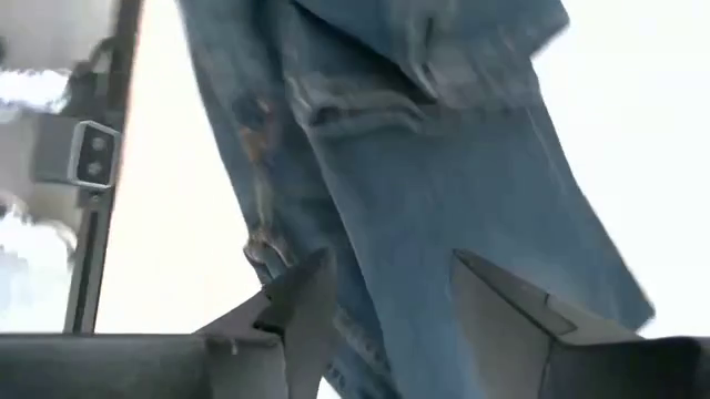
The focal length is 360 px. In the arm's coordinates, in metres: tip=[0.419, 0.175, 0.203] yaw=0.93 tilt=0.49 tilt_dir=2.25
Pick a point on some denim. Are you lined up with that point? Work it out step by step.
Denim: at (385, 136)
Where the gripper would land: (345, 251)
Offset right in the picture ≈ 0.025 m
Offset up in the picture ≈ 0.077 m
Picture right, in the arm's axes = (cos(yaw), sin(yaw)) = (cos(0.93), sin(0.93)) = (0.598, 0.802)
Picture up, in the arm's axes = (-sin(yaw), cos(yaw)) = (-0.802, 0.598)
Move = offset right * picture right + offset up * picture up = 0.025 * (0.598, 0.802) + 0.077 * (-0.802, 0.598) = (-0.047, 0.066) m
New position = tip + move = (0.419, 0.175) + (-0.047, 0.066) = (0.372, 0.241) m
Length of the move = sqrt((-0.047)^2 + 0.066^2) = 0.081 m
Lined up (within 0.02 m)? 0.081 >= 0.02, so no
